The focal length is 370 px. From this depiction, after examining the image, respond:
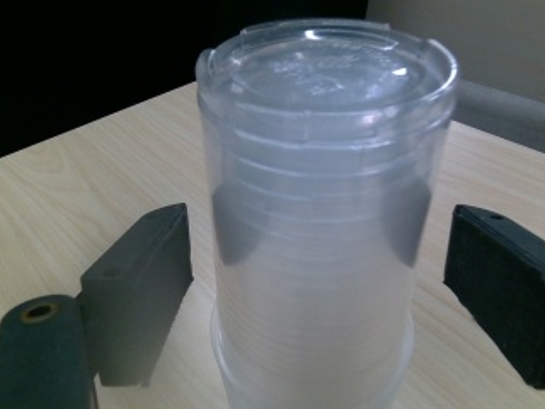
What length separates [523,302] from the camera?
2.84 inches

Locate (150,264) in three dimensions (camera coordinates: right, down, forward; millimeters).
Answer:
(-24, 12, 73)

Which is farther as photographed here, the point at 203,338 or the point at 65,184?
the point at 65,184

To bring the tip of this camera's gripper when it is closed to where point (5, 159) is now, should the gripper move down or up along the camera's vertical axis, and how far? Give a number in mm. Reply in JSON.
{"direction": "up", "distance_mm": 53}

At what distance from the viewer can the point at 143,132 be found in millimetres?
417

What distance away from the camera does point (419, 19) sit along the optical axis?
4.674ft

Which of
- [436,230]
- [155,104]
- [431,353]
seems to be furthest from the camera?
[155,104]

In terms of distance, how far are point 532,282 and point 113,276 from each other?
0.079 meters

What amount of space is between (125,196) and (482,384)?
0.993 ft

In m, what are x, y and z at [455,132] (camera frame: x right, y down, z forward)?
(0.199, -0.078, 0.393)

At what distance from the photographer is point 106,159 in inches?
15.00

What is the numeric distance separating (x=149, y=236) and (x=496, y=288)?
0.254ft

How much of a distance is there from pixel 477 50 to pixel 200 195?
1426 mm

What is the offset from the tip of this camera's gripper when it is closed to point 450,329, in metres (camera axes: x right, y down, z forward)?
(0.099, 0.072, 0.115)

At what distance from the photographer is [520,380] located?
0.663 ft

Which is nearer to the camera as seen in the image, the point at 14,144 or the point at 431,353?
the point at 431,353

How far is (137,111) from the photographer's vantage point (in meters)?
0.455

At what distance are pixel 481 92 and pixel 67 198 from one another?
1.531 metres

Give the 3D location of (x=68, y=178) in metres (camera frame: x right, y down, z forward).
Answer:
(-0.195, -0.025, 0.361)

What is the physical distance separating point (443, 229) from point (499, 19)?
134.0 cm

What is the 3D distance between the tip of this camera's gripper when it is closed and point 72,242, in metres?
0.252

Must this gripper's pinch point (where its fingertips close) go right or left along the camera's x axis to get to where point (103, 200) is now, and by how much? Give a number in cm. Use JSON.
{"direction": "left", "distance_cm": 16.3}

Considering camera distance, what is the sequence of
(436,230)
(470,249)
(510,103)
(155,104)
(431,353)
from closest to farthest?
(470,249) → (431,353) → (436,230) → (155,104) → (510,103)

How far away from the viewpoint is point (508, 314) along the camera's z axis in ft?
0.251

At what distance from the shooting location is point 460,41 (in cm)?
136.6

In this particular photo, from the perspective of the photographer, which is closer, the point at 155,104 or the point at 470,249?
the point at 470,249

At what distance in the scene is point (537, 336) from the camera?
69 millimetres
